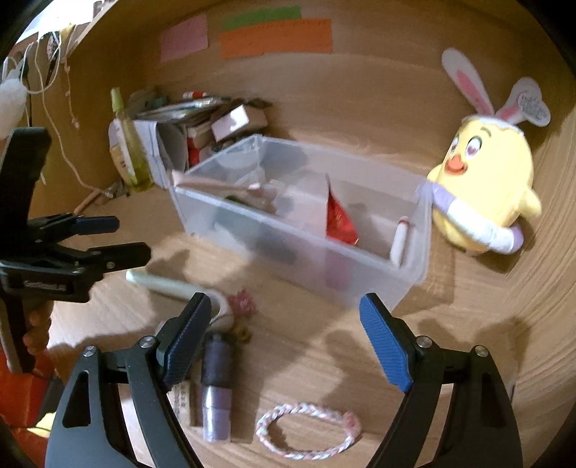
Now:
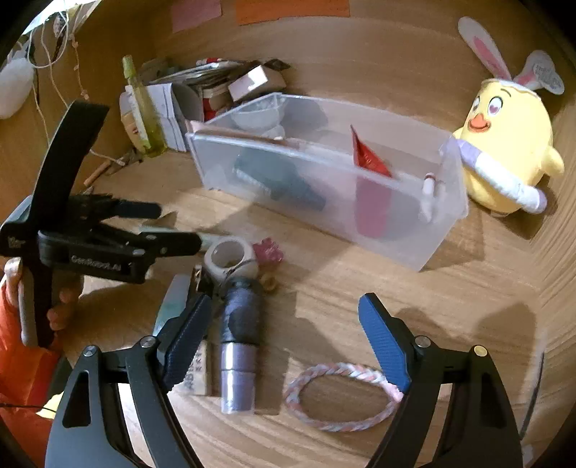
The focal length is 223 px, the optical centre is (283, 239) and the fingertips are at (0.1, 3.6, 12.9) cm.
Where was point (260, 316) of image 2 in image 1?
[234, 363]
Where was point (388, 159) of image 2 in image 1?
[363, 202]
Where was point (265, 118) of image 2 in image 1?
[246, 160]
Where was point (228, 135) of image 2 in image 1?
[207, 186]
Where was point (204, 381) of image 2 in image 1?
[188, 414]
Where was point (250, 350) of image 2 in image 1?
[226, 392]
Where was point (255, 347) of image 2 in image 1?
[230, 389]
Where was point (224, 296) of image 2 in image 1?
[203, 345]
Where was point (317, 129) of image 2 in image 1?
[297, 170]
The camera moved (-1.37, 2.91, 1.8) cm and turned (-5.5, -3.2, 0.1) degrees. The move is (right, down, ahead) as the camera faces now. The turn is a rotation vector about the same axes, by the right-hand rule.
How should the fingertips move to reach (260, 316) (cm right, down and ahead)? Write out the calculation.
Same point in image 1: (234, 363)
Lens distortion: too large to triangulate
Depth ≈ 13.6 cm
Right of the camera ≈ -1.5 cm
Down from the camera ≈ 4.9 cm
Offset = (right, down, depth) − fingertips = (-1.5, 4.9, 13.6) − (0.1, 3.6, 12.9) = (-1.6, 1.3, 0.7) cm
Between the fingers? maybe
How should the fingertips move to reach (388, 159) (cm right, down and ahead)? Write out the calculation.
Same point in image 1: (363, 202)
Lens distortion: too large to triangulate
Depth ≈ 26.1 cm
Right of the camera ≈ 14.1 cm
Down from the camera ≈ -10.7 cm
Offset = (right, down, depth) − fingertips = (14.1, -10.7, 26.1) − (0.1, 3.6, 12.9) = (14.0, -14.3, 13.2) cm
Between the fingers? no
